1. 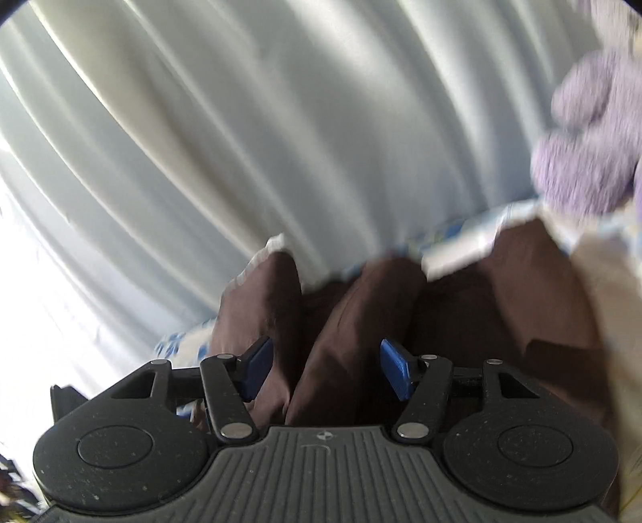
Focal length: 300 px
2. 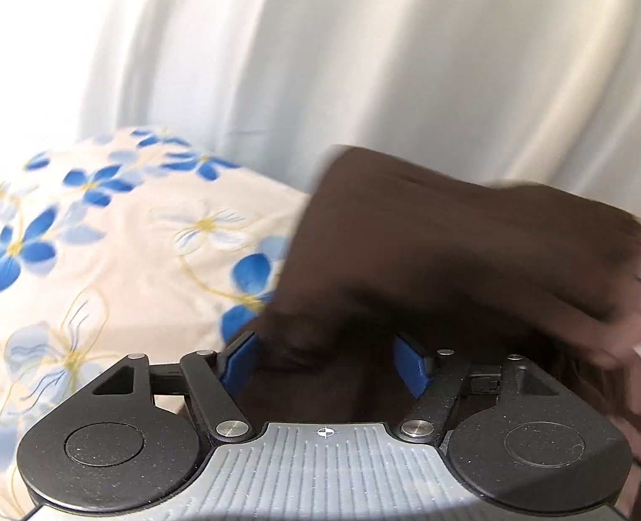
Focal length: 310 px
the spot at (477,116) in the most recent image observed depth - 13.5 inches
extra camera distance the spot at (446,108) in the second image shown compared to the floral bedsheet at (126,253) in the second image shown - 4.7 inches
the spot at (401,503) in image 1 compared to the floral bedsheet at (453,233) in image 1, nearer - The spot at (401,503) in image 1
